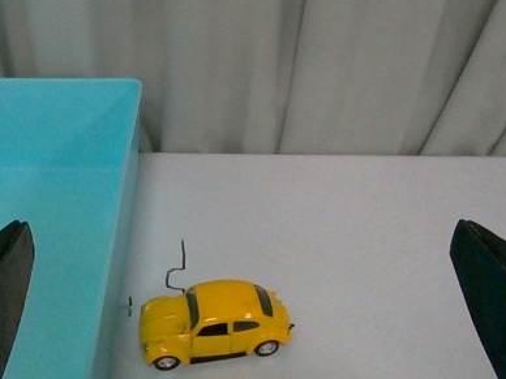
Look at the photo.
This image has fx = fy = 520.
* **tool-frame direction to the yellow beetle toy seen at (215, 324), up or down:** down
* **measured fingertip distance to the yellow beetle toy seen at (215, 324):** 0.265 m
